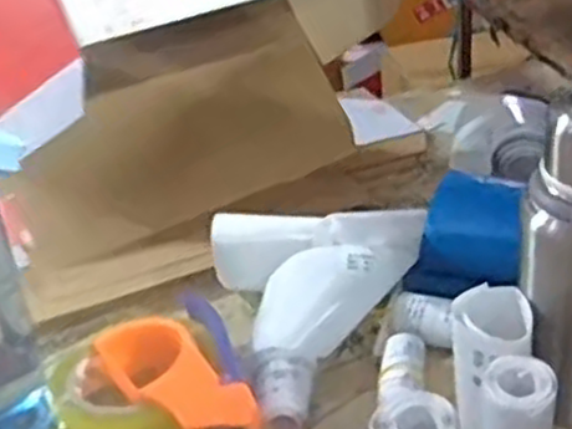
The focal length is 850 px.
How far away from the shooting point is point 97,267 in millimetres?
811

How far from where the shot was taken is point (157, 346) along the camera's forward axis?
0.696 meters

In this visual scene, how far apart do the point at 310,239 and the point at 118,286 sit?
175mm

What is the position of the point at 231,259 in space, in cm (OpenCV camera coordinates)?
(-3.8, 3.5, 74.8)

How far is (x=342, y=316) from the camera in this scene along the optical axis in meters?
0.690

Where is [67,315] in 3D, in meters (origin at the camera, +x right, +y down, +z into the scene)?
(-0.165, 0.078, 0.778)

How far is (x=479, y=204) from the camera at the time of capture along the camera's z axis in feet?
2.465

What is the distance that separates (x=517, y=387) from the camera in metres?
0.527

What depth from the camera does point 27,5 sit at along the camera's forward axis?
870 mm

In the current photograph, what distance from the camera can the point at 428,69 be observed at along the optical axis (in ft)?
5.883

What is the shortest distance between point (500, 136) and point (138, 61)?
36.7 cm

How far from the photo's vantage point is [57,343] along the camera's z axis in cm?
76.8

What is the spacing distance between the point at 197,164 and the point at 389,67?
1104 mm

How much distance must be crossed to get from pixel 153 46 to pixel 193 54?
3.7 centimetres

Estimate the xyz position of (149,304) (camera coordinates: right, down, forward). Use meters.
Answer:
(-0.107, 0.074, 0.804)

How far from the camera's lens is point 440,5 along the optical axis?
1.957 m

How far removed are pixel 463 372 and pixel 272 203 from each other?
34.4cm

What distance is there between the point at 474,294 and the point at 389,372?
10.1cm
